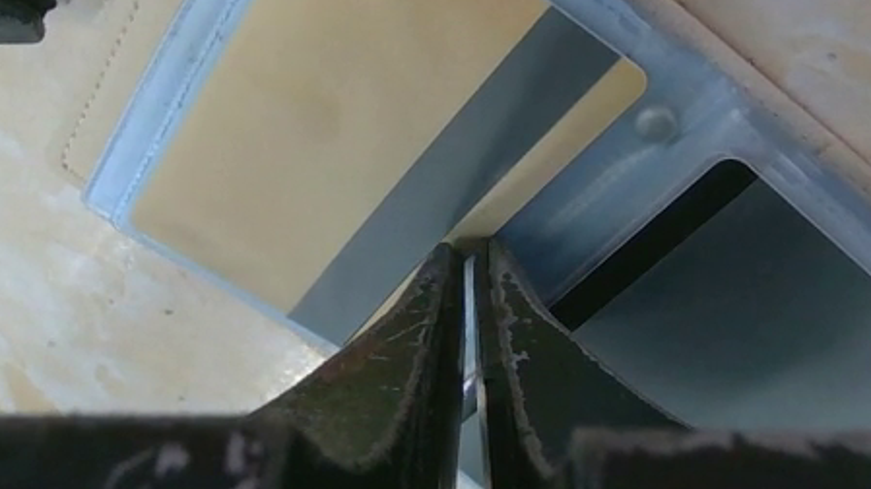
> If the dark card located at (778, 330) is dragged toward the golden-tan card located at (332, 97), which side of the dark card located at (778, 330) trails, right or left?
right
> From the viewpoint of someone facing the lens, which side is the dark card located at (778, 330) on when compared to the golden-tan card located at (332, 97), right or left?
left
